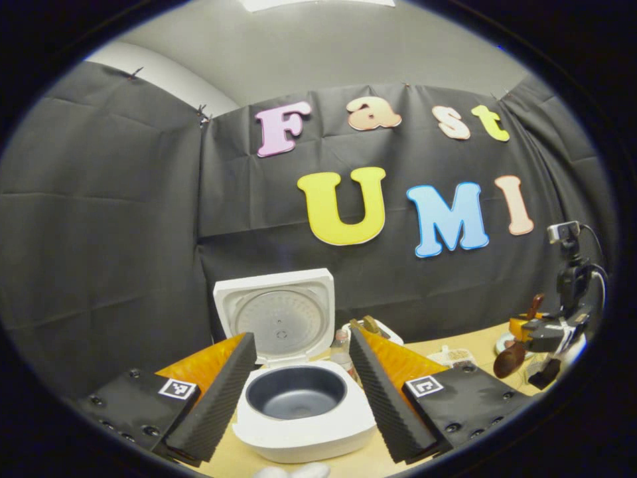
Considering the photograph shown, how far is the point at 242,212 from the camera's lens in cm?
90.0

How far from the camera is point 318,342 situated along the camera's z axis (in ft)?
1.49

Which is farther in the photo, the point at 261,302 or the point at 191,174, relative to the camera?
the point at 191,174

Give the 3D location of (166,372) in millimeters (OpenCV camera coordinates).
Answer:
(-77, 80, 67)

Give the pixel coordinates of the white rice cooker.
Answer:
(306, 425)

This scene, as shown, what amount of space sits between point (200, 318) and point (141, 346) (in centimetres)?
36.2

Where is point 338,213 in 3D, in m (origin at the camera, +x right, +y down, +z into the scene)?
(0.079, -0.115, 0.834)

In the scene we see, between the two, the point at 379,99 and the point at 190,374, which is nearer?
the point at 190,374

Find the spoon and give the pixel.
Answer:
[509,360]

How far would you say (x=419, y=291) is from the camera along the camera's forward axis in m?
0.76

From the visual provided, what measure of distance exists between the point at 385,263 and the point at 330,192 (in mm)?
384

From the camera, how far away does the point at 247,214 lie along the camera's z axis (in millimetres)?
896

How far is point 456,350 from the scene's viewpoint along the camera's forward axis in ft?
1.70

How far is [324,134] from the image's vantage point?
2.838ft

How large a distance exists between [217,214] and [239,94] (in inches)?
98.17

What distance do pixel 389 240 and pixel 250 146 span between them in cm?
82.6

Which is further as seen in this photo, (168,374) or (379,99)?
(379,99)

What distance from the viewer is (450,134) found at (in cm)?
74.0

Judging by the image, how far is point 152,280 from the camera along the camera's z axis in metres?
0.62
